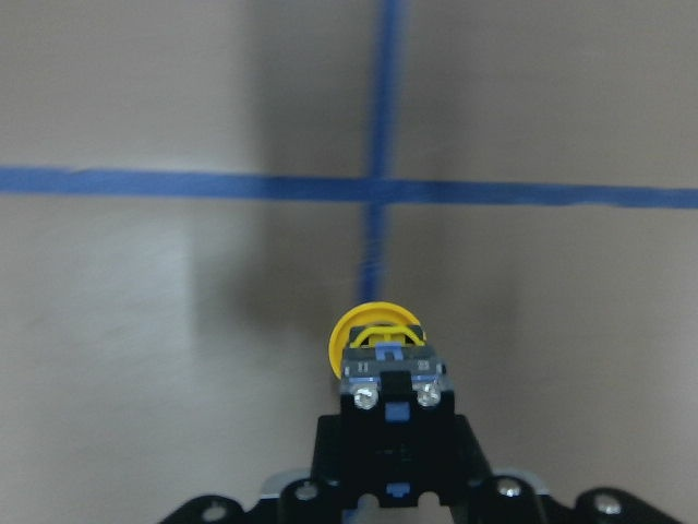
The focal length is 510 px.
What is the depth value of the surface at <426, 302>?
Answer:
Roughly 23.3 centimetres from the viewpoint.
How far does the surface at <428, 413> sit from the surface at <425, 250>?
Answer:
They're about 11.0 centimetres apart.
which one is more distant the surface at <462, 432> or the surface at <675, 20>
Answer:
The more distant is the surface at <675, 20>.
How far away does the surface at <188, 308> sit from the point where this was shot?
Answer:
Close to 21.0 centimetres.
